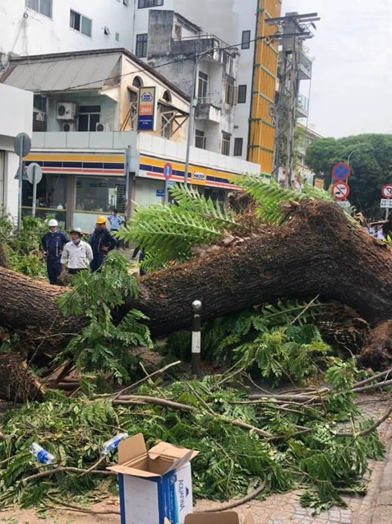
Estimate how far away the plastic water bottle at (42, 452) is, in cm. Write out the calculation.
Opposite edges: (30, 446), (53, 463)
Physical span ≈ 17.4 cm
Span in pixels = √((53 - 30)² + (463 - 446)²) = 29 px
Focal length ≈ 590 px
Depth = focal length · physical span / span in pixels = 590 · 17.4 / 29 = 354.0 cm
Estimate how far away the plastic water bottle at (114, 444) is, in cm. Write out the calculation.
Opposite edges: (101, 452), (128, 434)
Physical span ≈ 19.6 cm
Span in pixels = √((128 - 101)² + (452 - 434)²) = 32 px
Depth = focal length · physical span / span in pixels = 590 · 19.6 / 32 = 361.4 cm
